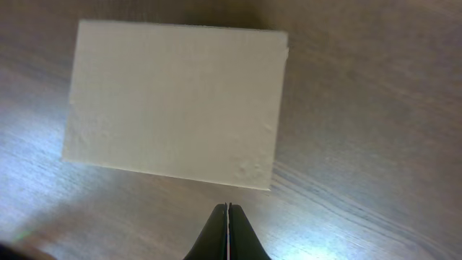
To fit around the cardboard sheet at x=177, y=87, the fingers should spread 0.134 m.
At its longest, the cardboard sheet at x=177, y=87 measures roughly 0.192 m.
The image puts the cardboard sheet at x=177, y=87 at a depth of 0.208 m.
